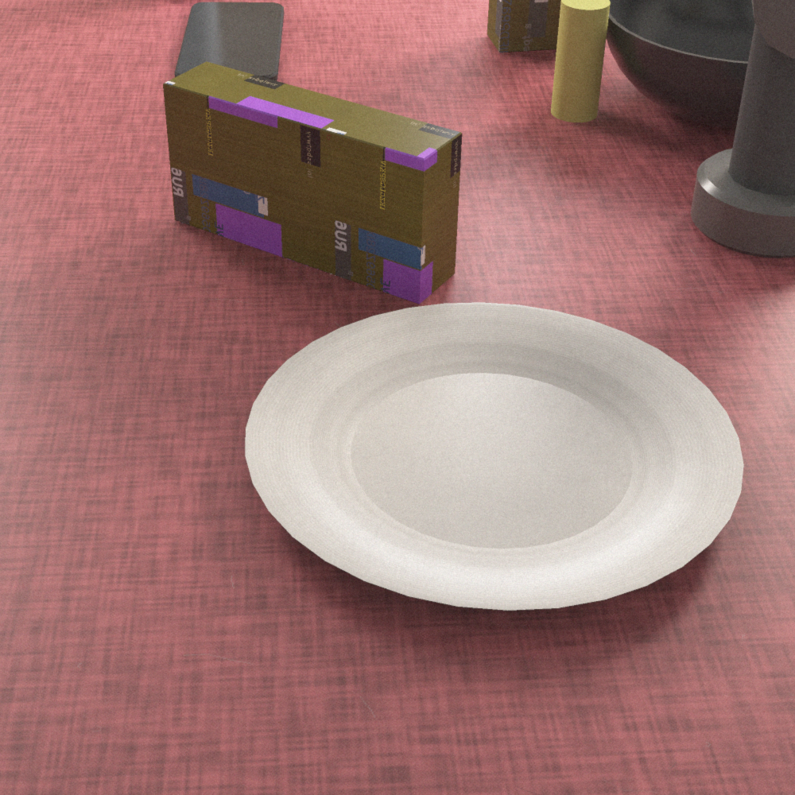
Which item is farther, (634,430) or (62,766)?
(634,430)

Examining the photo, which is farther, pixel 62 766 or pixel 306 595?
pixel 306 595

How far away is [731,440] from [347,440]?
0.185 meters

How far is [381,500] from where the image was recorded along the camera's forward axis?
0.626 metres

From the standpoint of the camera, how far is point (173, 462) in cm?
65.2

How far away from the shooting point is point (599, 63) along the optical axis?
3.137 ft

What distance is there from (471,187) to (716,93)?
0.592 ft

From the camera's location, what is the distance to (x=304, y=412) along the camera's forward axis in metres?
0.668

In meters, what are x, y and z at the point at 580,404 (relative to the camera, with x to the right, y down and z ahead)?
(0.094, 0.003, 0.691)

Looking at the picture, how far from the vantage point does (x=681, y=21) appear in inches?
41.48

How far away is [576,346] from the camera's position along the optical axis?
71.9cm

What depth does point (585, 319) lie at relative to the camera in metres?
0.733

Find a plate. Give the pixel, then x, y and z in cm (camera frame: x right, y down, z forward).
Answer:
[494, 455], at (4.7, 2.8, 65.5)

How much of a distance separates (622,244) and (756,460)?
0.709 ft

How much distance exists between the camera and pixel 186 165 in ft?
2.679

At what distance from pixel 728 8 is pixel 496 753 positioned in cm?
73.2

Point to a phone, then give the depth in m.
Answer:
(234,37), 1.075 m

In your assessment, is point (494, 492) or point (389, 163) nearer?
point (494, 492)

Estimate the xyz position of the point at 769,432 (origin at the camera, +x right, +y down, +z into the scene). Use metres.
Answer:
(0.188, 0.017, 0.681)
